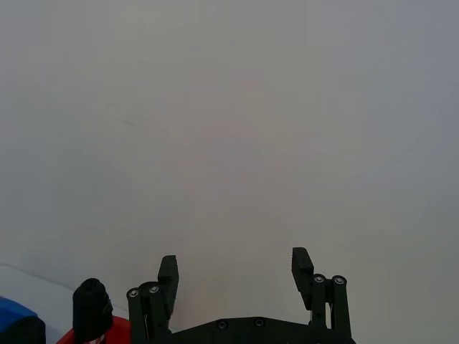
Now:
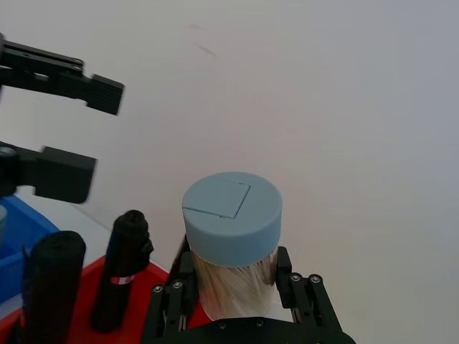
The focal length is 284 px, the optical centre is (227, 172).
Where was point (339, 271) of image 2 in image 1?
[287, 281]
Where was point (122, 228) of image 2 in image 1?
[82, 299]
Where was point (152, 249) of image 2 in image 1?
[112, 308]
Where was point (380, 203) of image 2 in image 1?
[299, 216]
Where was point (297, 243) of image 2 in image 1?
[247, 265]
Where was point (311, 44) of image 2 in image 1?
[208, 101]
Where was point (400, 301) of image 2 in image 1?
hidden
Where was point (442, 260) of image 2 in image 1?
[360, 250]
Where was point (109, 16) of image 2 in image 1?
[40, 110]
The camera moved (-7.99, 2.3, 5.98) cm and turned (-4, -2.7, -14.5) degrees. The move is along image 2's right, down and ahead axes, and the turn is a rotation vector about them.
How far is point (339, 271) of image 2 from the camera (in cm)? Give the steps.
Same point in image 1: (287, 281)
Lens distortion: small
Without the rotation = (287, 281) rotated by (4, 2.7, 14.5) degrees = (273, 273)
Disparity in x = 273 - 339 = -66 px
Pixels from centre = 273 - 227 = 46 px
Depth = (focal length * move right - pixels from centre * move ahead) / disparity = (284 * (-7.99) - 46 * 5.98) / (-66) = (-2269.16 - 275.08) / (-66) = -2544.24 / (-66) = 38.5 cm
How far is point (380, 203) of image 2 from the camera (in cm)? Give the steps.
Same point in image 1: (299, 216)
Lens distortion: small
Without the rotation = (299, 216) rotated by (4, 2.7, 14.5) degrees = (302, 215)
Disparity in x = 302 - 380 = -78 px
Pixels from centre = 302 - 227 = 75 px
Depth = (focal length * move right - pixels from centre * move ahead) / disparity = (284 * (-7.99) - 75 * 5.98) / (-78) = (-2269.16 - 448.5) / (-78) = -2717.66 / (-78) = 34.8 cm
